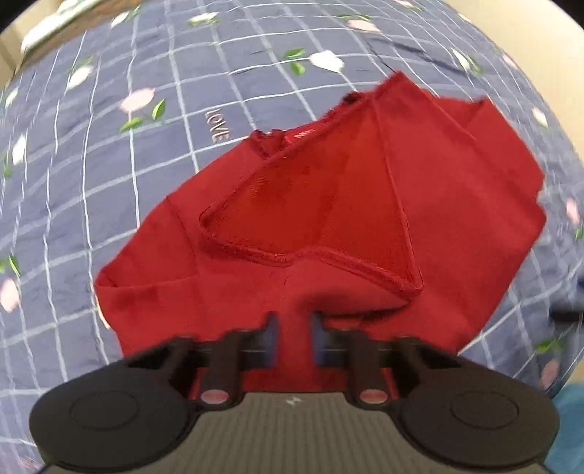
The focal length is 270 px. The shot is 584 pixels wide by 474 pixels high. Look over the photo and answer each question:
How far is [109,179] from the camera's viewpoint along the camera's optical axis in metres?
0.245

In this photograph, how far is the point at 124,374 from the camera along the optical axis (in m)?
0.060

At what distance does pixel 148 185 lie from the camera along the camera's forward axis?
0.244 m

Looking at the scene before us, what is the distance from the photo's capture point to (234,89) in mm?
283

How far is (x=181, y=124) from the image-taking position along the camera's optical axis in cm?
26.6

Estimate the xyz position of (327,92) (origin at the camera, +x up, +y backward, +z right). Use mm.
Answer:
(195, -285, 40)

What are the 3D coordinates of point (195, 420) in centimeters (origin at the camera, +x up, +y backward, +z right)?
(-3.8, -5.1, -2.3)

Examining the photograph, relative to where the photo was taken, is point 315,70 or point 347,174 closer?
point 347,174

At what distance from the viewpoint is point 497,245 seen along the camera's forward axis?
206mm

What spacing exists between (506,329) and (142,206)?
0.394 m

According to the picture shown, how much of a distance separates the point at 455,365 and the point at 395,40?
0.480 metres

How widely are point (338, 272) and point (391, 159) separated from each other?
0.139 meters

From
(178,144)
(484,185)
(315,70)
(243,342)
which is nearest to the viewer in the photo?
(243,342)

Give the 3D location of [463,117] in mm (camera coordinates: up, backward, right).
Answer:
(174, -265, 215)

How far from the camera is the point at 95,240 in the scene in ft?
0.743

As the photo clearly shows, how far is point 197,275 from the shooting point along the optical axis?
0.651 feet

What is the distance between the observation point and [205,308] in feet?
0.620

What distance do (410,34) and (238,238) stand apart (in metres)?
0.471

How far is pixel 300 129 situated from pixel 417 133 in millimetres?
124

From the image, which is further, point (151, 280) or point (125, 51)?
point (125, 51)

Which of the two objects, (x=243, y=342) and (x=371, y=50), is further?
(x=371, y=50)

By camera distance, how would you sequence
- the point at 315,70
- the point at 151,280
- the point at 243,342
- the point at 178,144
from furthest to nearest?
the point at 315,70
the point at 178,144
the point at 151,280
the point at 243,342

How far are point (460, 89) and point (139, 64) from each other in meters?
0.495
